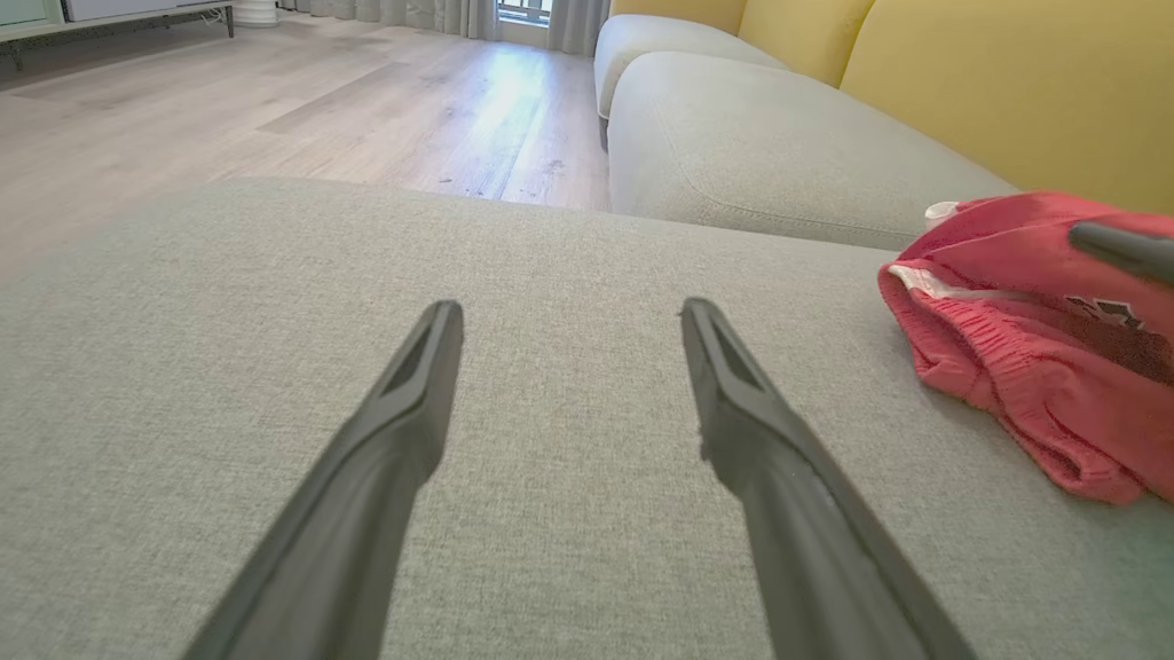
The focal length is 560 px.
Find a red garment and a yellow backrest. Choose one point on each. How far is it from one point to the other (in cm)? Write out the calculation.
Red garment: at (1135, 386), depth ≈ 21.3 cm
Yellow backrest: at (1104, 79), depth ≈ 75.0 cm
Offset in the image plane ≈ 61.1 cm
Depth offset = 75.0 - 21.3 = 53.7 cm
Distance = sqrt(offset in the image plane^2 + depth offset^2) = sqrt(61.1^2 + 53.7^2) = 81.3 cm
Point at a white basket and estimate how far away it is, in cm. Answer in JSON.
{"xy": [254, 10], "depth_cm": 274.7}
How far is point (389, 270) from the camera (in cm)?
31.2
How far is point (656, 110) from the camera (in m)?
0.979
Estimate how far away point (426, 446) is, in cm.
8.2
